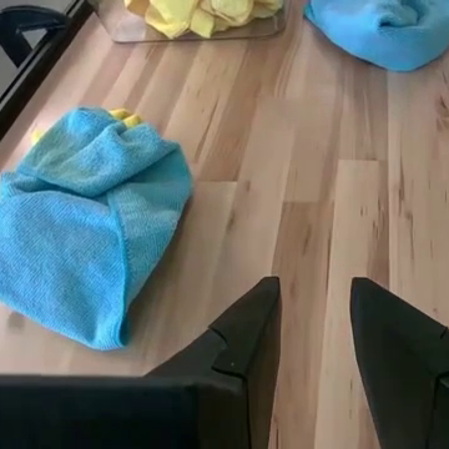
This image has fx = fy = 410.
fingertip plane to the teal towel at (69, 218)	0.175 m
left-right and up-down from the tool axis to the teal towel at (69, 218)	left by 0.164 m, then down by 0.036 m
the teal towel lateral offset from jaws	left by 0.164 m
